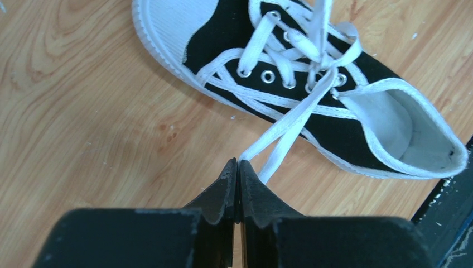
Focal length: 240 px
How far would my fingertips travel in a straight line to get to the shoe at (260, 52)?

0.071 m

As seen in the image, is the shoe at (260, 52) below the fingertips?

no

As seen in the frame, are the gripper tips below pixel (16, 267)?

no

